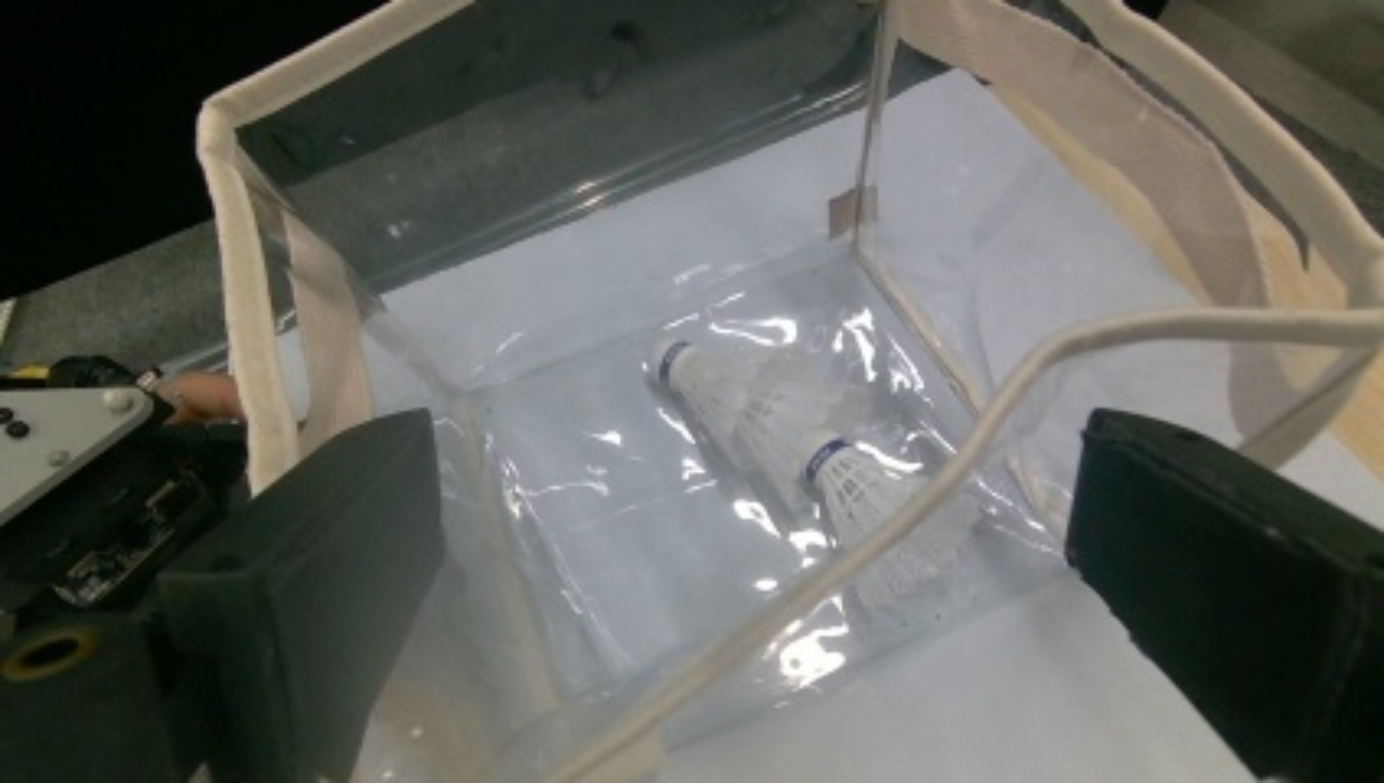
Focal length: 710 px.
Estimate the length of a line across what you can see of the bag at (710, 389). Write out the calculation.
Physical size ≈ 24.3 cm
Endpoints: (243, 389), (1352, 389)
Size in the image = 1352 - 243 = 1109 px
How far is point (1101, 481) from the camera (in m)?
0.086
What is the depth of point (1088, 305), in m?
0.371
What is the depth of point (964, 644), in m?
0.299
